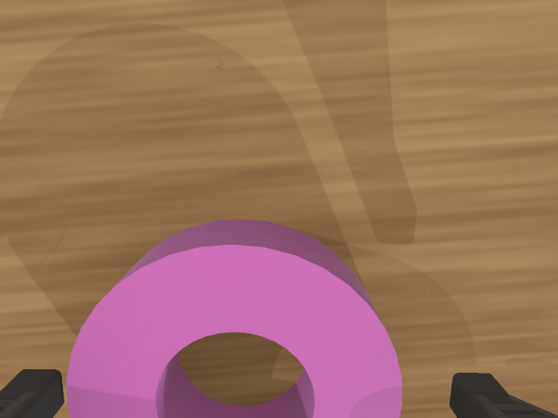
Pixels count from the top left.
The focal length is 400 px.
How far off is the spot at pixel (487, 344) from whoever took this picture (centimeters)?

Around 9.9 cm.

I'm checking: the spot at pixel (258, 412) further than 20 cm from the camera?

No.

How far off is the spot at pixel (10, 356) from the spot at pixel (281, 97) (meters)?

Around 0.091 m.

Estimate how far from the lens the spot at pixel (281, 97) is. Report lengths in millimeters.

Around 86 mm.

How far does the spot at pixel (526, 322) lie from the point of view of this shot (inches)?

Around 3.9 in.

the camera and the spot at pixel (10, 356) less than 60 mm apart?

No.

